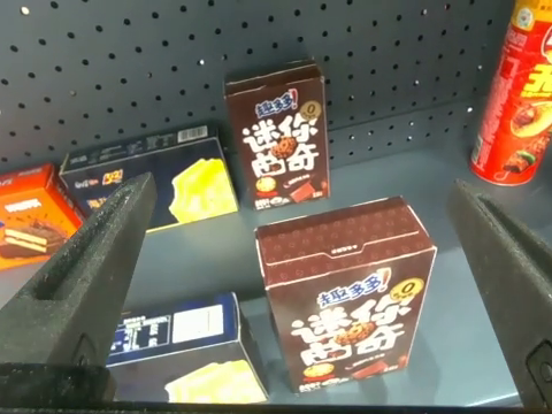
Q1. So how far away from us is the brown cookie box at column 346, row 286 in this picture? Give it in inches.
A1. Estimated at 7.9 in.

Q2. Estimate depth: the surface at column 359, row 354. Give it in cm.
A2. Close to 26.0 cm.

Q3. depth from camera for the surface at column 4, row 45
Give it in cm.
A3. I'd estimate 31.4 cm.

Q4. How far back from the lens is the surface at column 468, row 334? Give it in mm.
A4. It's roughly 311 mm from the lens.

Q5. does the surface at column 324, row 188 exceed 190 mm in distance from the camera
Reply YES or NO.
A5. YES

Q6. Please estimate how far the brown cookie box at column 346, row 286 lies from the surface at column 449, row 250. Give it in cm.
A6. 21.7 cm or so.

